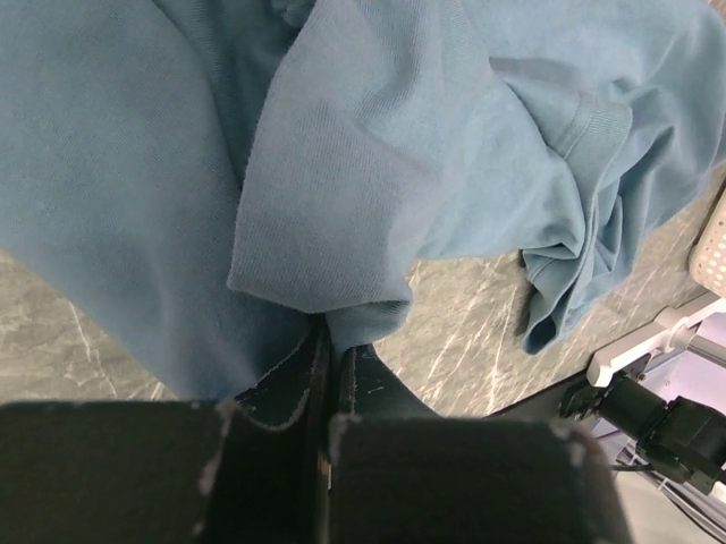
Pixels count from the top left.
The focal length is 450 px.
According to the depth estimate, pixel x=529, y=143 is 8.4 inches from the camera.
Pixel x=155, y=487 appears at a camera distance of 1.2 inches.
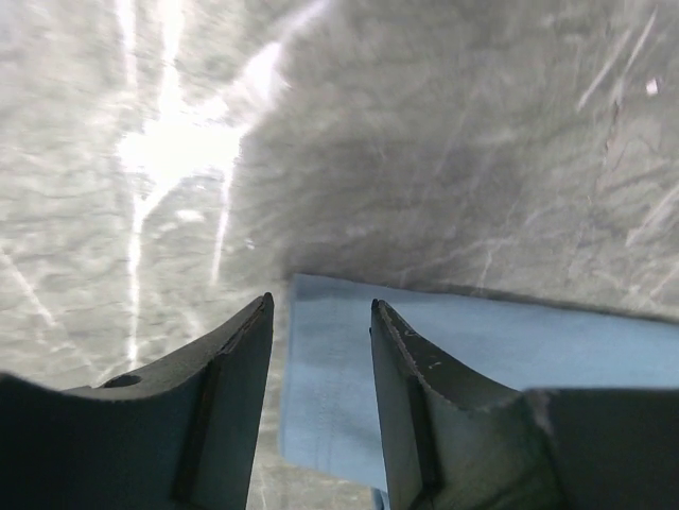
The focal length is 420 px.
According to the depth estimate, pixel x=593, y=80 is 5.0 inches from the camera.
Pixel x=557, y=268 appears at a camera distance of 6.5 inches.
